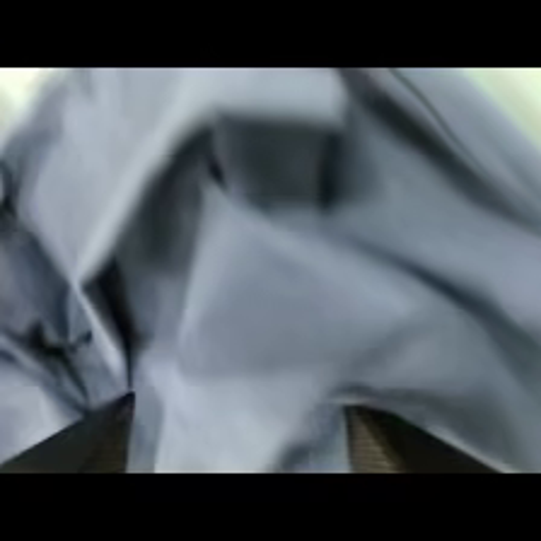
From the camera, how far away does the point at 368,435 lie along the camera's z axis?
0.170 metres

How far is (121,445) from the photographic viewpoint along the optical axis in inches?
6.98

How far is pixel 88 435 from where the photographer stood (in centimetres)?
15.4

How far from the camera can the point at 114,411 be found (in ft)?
0.569

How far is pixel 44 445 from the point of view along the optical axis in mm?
146

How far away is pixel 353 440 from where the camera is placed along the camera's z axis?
184mm
